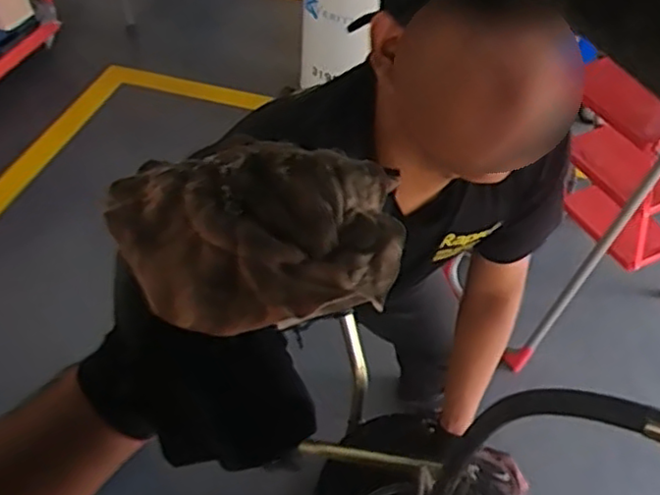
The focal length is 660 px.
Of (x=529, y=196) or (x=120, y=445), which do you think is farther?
(x=529, y=196)

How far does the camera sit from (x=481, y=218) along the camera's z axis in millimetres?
821

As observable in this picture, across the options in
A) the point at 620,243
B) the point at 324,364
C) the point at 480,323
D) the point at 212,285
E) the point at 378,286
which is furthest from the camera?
the point at 620,243

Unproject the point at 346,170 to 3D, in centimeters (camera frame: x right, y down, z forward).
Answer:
(1.0, -4.6, 39.4)

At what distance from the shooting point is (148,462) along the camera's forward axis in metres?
1.54

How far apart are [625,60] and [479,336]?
36.21 inches

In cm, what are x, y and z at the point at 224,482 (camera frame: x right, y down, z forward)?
(-24.9, 55.4, 155.5)

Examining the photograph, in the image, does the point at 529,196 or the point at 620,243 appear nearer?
the point at 529,196

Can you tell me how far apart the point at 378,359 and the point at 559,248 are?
82.5cm

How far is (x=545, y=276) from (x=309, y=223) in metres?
1.98

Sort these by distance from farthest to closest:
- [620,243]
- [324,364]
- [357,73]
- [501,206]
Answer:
1. [620,243]
2. [324,364]
3. [501,206]
4. [357,73]

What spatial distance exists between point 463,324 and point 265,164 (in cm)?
65.8

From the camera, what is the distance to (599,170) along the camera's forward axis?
1768 mm

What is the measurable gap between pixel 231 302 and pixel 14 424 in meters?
0.20

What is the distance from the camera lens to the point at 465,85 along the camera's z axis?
0.60 meters

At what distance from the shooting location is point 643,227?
1.71m

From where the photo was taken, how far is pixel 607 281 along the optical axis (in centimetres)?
198.6

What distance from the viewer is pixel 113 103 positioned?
2674mm

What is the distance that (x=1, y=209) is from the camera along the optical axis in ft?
8.60

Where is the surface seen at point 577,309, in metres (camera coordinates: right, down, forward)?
(0.764, 0.193, 2.043)

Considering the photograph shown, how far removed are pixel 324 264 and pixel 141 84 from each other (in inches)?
99.56

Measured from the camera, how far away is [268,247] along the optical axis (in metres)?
0.37

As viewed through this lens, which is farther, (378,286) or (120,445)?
(120,445)
